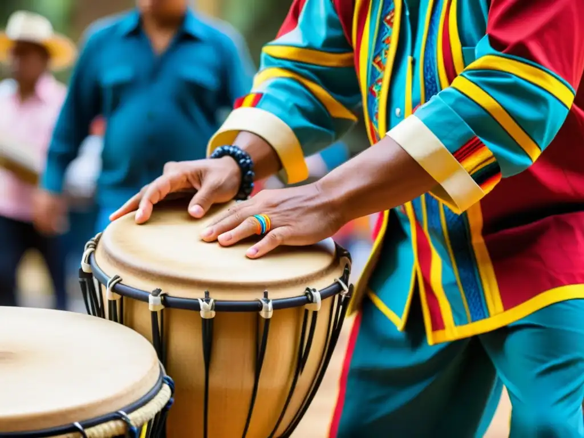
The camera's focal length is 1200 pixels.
How long do you think the drum head at (201, 257) is?
(A) 0.08 metres
(B) 0.28 metres
(C) 0.15 metres
=> B
Tell me which of the black beaded bracelet at (243, 166) and the drum head at (201, 257) is more distant from the lens.
(A) the drum head
(B) the black beaded bracelet
=> B
